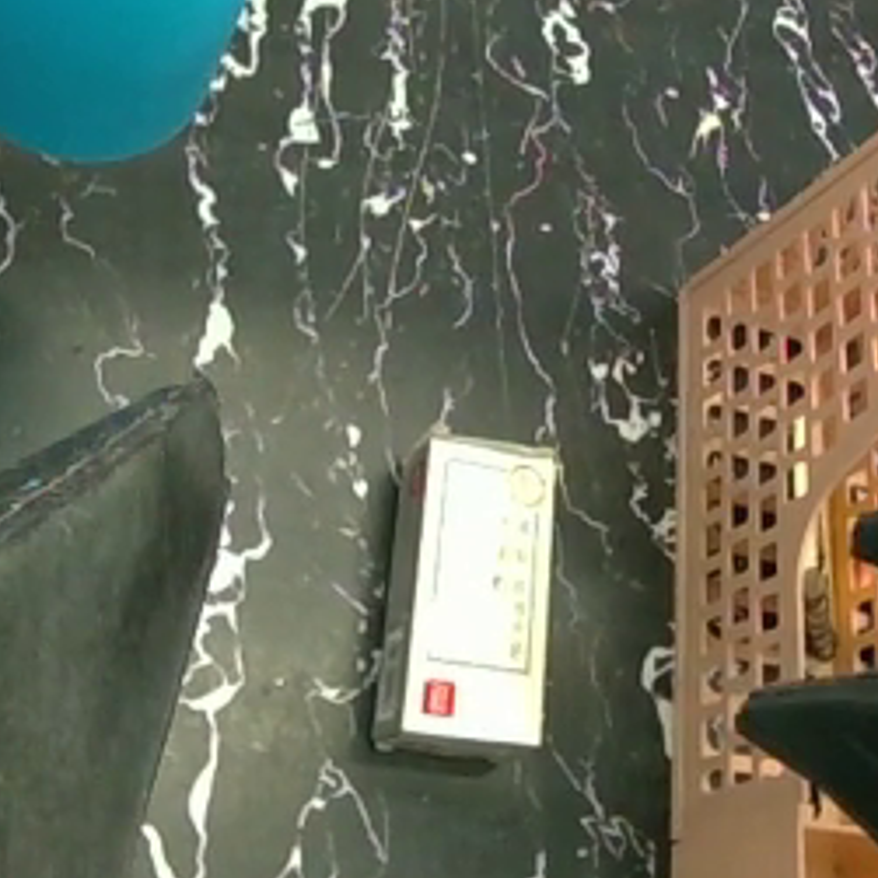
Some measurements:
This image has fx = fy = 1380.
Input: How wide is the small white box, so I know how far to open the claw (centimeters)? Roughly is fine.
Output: About 6 cm.
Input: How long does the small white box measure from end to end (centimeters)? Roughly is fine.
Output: About 12 cm.
